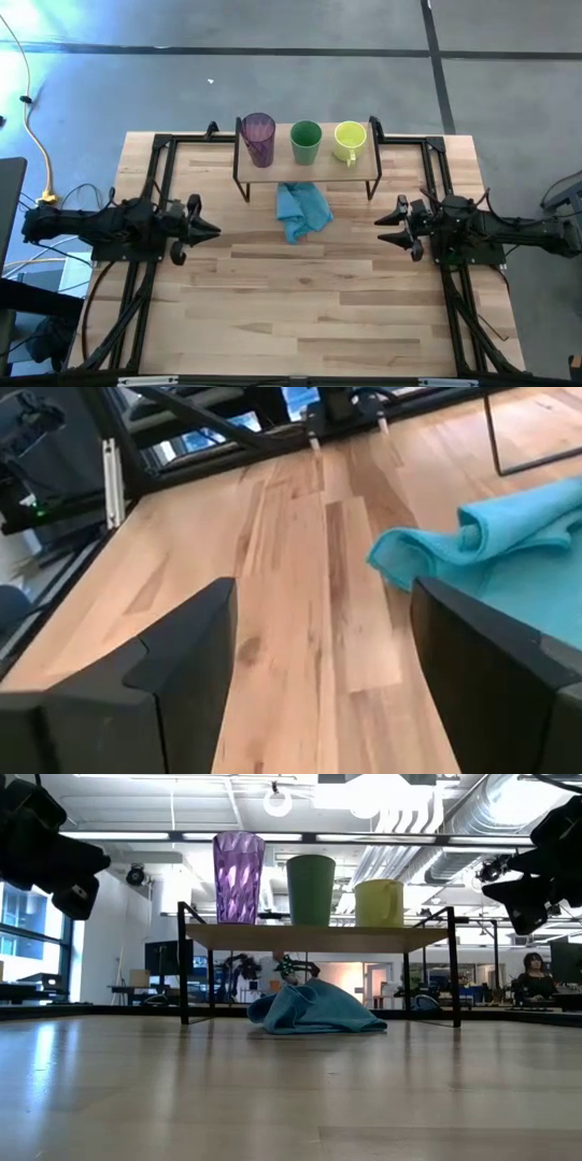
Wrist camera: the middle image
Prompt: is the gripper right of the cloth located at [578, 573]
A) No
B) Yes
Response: A

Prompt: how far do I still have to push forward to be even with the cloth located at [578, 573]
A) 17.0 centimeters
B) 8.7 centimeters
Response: A

